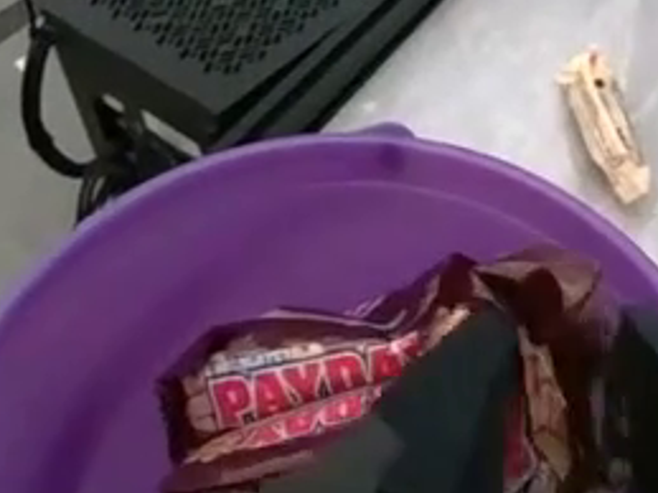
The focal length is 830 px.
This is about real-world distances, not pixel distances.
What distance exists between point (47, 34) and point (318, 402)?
72.5 cm

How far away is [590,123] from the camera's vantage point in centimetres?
34.3

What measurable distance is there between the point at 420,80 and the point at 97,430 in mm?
227

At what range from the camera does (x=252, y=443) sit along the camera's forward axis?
0.197m

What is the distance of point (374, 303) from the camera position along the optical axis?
8.58 inches

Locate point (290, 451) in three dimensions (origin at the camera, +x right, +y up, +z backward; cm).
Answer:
(-0.8, -4.6, -19.1)

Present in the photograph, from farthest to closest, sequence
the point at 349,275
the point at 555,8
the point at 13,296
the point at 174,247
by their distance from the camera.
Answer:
the point at 555,8 → the point at 349,275 → the point at 174,247 → the point at 13,296

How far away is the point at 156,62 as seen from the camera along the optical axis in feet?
2.483

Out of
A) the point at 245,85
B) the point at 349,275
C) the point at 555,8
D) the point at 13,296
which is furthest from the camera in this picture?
the point at 245,85

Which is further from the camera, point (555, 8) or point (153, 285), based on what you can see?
point (555, 8)

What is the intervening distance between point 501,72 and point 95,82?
21.46 inches

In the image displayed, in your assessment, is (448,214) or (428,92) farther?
(428,92)

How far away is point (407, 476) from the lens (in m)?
0.063

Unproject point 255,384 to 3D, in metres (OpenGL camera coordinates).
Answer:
(-0.016, -0.032, -0.202)

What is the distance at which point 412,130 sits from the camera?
1.155 ft

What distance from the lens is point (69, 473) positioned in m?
0.193

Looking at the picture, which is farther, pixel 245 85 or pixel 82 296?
pixel 245 85

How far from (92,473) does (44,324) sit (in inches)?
1.75

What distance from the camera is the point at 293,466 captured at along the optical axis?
0.619ft

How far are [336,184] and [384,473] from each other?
5.41 inches

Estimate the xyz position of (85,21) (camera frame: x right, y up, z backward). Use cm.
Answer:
(-21.6, 20.6, -79.6)

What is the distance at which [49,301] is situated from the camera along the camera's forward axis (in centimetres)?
17.5

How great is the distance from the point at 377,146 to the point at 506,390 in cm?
11.5
